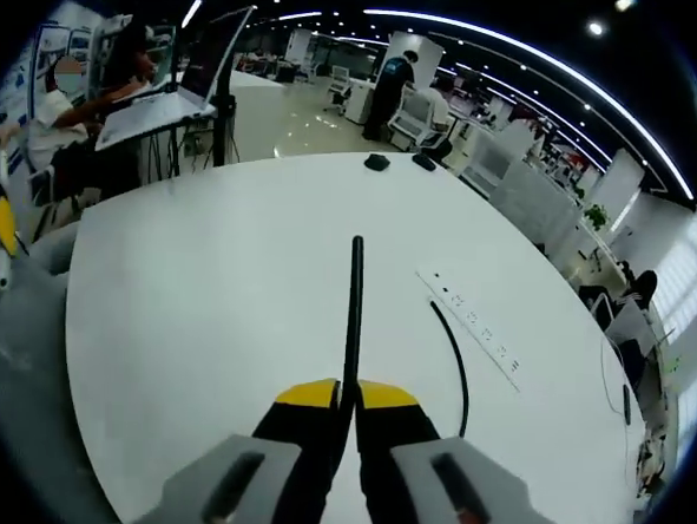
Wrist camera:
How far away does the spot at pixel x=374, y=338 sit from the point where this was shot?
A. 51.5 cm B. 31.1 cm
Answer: B
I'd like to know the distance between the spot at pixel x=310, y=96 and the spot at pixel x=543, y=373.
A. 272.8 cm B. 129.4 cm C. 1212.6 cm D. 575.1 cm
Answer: D
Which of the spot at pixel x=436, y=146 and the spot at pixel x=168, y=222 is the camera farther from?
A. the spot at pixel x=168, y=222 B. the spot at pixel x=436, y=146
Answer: B
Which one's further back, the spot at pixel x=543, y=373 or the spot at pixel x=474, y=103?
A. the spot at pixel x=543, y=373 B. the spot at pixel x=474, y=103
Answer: B
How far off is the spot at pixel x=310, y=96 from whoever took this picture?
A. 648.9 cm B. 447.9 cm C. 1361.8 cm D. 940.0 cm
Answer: B
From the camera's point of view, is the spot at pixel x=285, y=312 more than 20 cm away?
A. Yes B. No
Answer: A
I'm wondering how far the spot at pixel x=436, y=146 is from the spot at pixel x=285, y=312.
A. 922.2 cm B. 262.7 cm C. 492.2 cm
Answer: B
